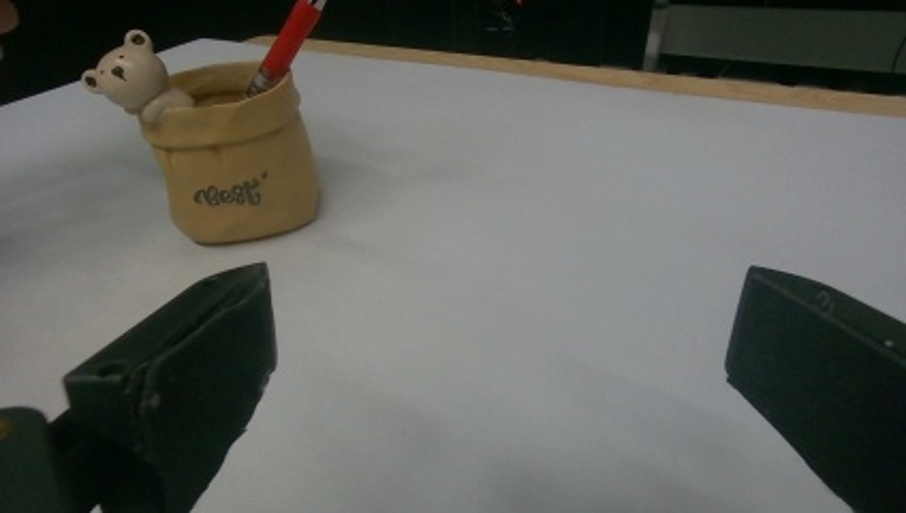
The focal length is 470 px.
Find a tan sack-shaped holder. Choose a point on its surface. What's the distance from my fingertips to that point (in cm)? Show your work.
Where the fingertips would meet: at (489, 283), depth ≈ 11.2 cm
Tan sack-shaped holder: at (231, 146), depth ≈ 22.1 cm
Ahead = object depth − fingertip depth = 22.1 − 11.2 = 10.9 cm
Right of the fingertips ≈ -11.4 cm
Down from the fingertips ≈ -5.9 cm
Total distance = √(ahead² + right² + down²) = √(10.9² + (-11.4)² + (-5.9)²) = 16.8 cm
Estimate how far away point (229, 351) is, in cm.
6.9
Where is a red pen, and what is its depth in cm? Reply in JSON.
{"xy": [285, 50], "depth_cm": 22.5}
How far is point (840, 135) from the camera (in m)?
0.297
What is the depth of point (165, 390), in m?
0.057
